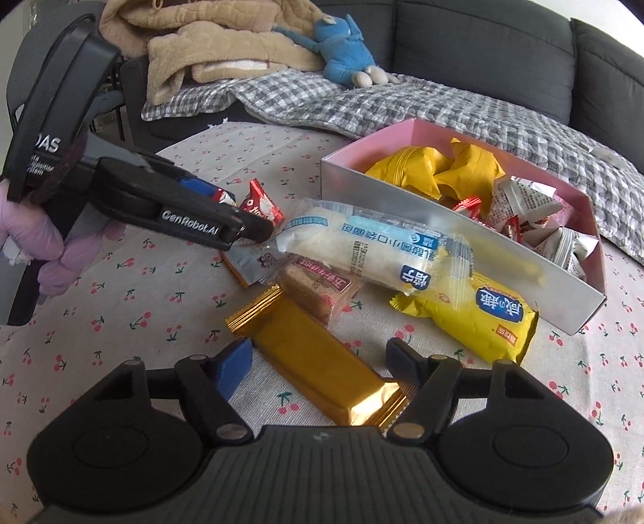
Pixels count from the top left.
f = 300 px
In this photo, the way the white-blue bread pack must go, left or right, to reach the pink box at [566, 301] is right.
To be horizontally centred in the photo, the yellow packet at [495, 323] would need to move left.
